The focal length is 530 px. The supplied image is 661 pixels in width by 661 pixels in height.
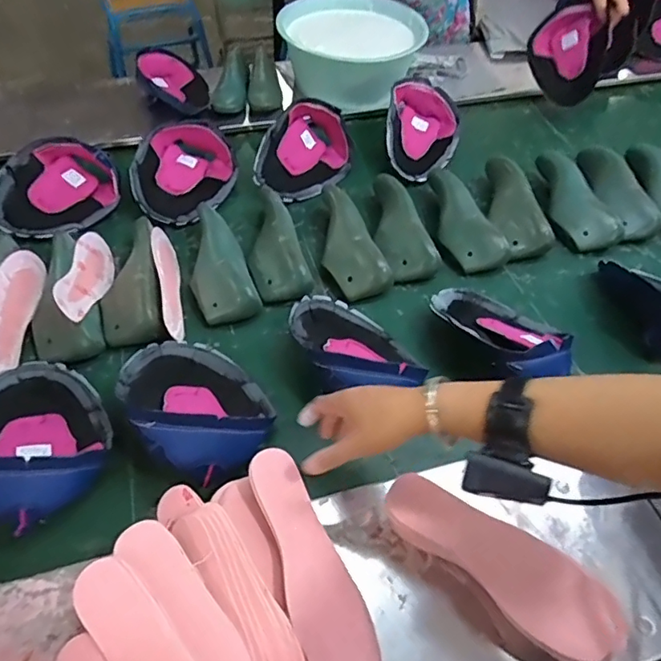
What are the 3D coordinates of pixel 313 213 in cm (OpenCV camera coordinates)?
(-3.1, -21.1, 95.2)

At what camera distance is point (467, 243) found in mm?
873

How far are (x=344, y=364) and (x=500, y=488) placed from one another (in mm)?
259

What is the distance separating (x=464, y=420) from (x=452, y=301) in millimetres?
386

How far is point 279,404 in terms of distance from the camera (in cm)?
69.9

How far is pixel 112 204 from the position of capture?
3.070 feet

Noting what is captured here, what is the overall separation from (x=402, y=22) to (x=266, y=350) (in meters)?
0.86

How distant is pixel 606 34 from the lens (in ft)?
3.68

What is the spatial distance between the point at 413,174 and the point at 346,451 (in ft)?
2.21

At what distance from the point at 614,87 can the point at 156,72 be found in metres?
1.20

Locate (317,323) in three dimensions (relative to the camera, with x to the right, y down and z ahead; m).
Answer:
(-0.019, -0.010, 0.752)

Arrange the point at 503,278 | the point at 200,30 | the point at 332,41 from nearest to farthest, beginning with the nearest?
the point at 503,278
the point at 332,41
the point at 200,30

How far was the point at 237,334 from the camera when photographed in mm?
772

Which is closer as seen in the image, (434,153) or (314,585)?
(314,585)

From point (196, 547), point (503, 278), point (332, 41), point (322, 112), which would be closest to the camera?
point (196, 547)

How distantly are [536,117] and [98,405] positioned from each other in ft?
3.69

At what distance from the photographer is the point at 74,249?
2.569ft

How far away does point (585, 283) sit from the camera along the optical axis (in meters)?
0.86

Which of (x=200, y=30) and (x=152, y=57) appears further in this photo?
(x=200, y=30)

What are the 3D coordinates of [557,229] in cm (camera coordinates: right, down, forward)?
(40.0, -17.7, 92.5)

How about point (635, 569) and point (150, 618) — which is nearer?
point (150, 618)

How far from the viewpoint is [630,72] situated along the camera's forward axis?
5.152 feet

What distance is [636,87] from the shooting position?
1.41 metres
